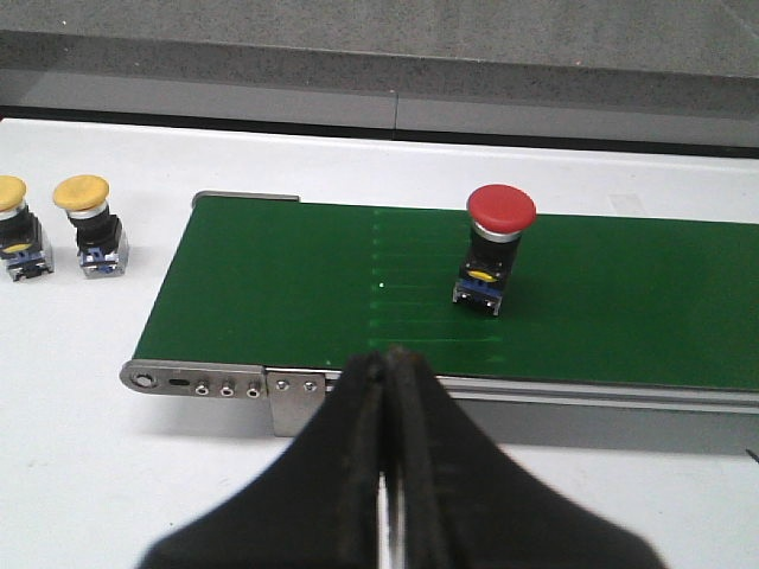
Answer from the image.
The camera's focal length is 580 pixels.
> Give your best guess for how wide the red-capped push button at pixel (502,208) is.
around 3.8 cm
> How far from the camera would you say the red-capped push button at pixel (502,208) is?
around 32.4 cm
